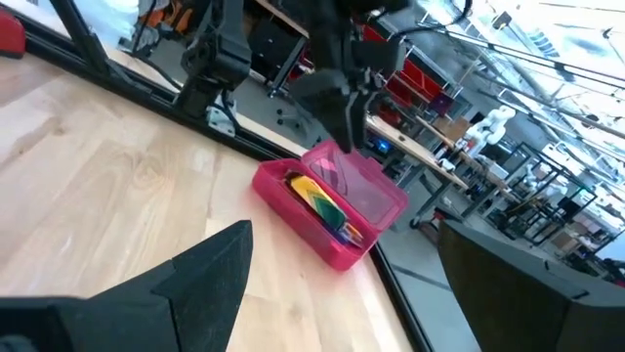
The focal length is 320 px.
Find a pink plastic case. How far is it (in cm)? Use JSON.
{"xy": [348, 175], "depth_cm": 66.9}
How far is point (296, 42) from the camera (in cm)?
371.8
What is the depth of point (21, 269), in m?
0.228
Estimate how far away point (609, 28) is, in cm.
376.8
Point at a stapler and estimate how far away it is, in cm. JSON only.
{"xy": [14, 54], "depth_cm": 40.4}
